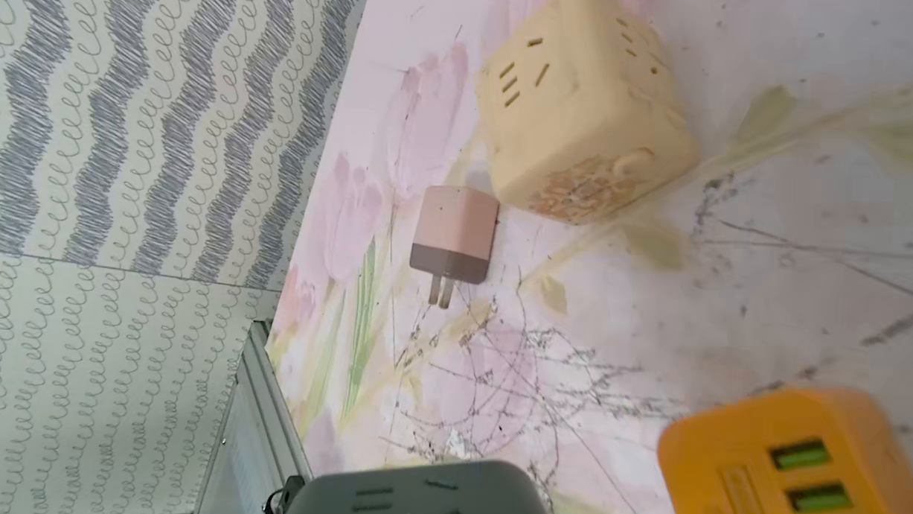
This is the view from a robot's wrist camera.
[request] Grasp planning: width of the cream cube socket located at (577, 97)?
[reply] Around 0.068 meters.
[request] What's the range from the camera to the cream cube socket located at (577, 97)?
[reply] Around 0.161 meters.
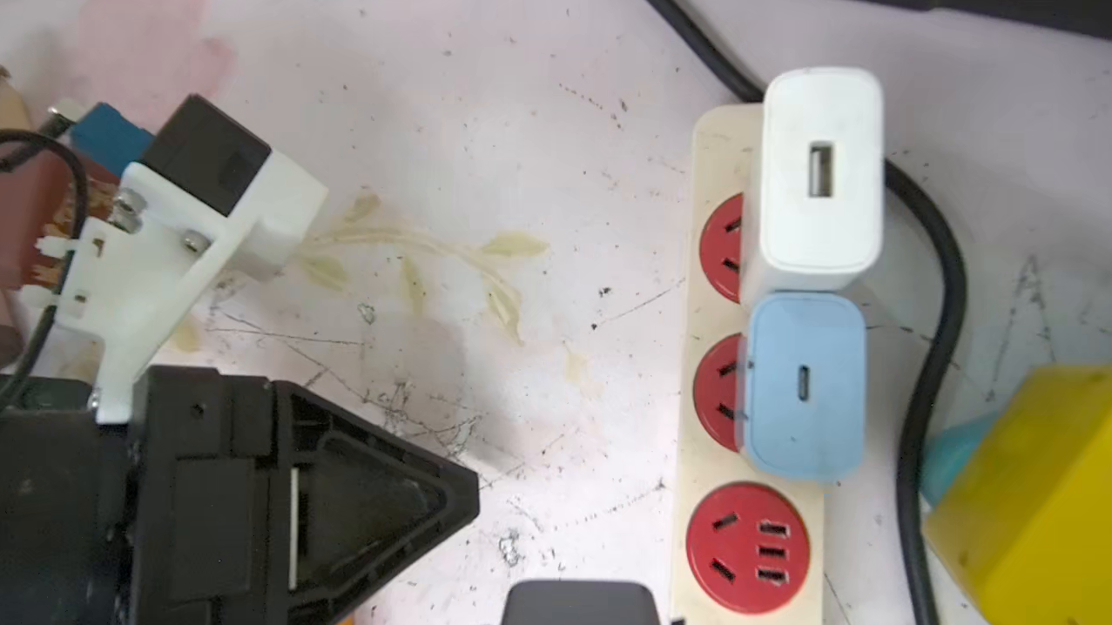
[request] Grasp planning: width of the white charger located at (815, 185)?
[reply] Around 0.029 meters.
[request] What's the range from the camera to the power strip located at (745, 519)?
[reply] Around 0.182 meters.
